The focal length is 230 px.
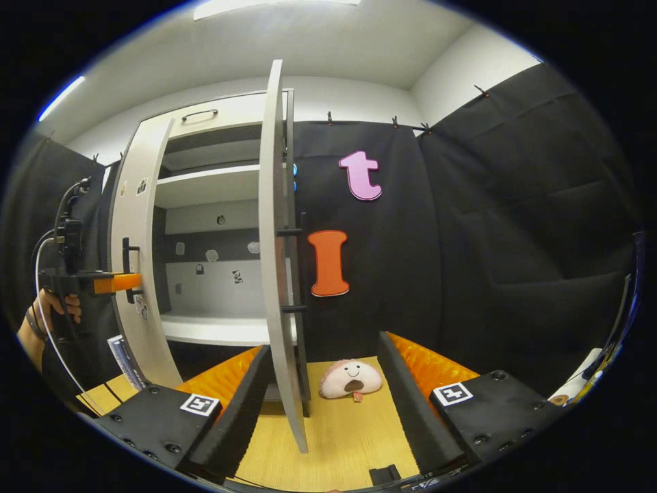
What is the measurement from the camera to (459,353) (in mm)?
782

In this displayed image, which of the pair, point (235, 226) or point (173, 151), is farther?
point (235, 226)

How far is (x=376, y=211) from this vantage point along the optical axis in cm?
98.5

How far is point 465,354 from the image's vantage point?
2.474 feet

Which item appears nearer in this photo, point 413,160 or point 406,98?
point 413,160

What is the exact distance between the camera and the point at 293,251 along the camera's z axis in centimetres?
45.8

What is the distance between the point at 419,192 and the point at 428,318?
2.262 feet

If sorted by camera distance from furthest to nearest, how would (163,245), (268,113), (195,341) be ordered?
(163,245) → (195,341) → (268,113)

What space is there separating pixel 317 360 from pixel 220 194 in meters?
0.90

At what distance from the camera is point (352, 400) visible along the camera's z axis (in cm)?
56.2

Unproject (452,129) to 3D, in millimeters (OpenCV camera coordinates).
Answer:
(652, -691, 850)

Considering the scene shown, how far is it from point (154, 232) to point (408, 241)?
1.07 meters

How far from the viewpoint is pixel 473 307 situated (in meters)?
0.78

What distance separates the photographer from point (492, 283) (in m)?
0.70

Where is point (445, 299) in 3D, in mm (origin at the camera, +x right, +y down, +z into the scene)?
(564, 283, 922)

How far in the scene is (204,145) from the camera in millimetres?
553

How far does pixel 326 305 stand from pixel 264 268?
768mm

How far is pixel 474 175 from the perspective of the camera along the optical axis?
78.7cm

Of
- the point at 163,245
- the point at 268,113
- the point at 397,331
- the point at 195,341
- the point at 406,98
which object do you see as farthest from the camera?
the point at 406,98

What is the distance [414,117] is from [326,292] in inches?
70.74

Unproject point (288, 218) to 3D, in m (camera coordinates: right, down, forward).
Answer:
(-0.085, -0.069, 0.458)

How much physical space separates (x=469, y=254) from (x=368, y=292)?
49.8cm
